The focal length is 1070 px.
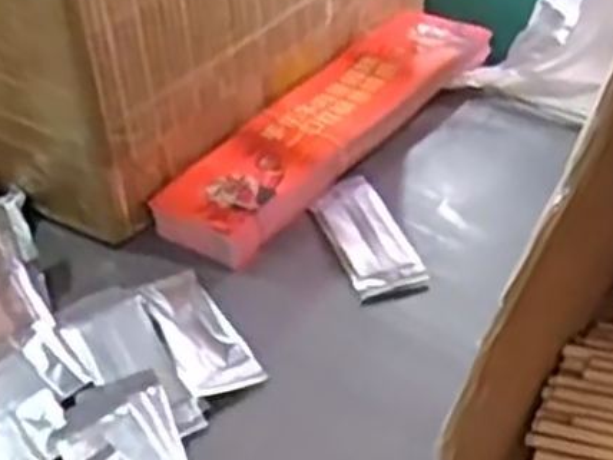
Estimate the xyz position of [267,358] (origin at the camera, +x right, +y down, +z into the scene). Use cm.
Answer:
(-2.4, 8.0, 65.7)

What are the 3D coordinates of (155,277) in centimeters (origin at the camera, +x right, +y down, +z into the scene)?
(-10.6, 3.3, 74.8)

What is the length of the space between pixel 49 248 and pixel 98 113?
0.126 meters

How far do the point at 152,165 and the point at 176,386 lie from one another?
0.619ft

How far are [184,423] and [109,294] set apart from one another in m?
0.125

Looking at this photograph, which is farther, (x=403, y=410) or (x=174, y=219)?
(x=174, y=219)

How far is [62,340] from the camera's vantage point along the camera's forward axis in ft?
2.190

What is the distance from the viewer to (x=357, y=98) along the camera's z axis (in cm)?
84.5

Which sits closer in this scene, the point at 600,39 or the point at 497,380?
the point at 497,380

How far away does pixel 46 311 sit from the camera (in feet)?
2.210

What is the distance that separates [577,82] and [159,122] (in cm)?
35.5

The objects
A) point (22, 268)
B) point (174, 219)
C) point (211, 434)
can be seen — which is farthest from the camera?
point (174, 219)

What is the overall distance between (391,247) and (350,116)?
0.138m

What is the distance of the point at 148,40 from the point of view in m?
0.707

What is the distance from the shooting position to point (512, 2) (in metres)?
1.093

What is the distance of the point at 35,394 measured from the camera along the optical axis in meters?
0.636

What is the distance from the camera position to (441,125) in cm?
85.3

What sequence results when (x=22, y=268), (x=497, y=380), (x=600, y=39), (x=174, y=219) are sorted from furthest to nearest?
(x=600, y=39) > (x=174, y=219) > (x=22, y=268) > (x=497, y=380)

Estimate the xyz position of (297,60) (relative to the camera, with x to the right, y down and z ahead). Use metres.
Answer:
(-0.007, -0.133, 0.857)

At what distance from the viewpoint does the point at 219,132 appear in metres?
0.805

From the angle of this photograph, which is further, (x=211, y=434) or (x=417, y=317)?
(x=417, y=317)

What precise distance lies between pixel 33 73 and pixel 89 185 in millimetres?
83

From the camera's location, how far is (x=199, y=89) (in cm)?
76.8
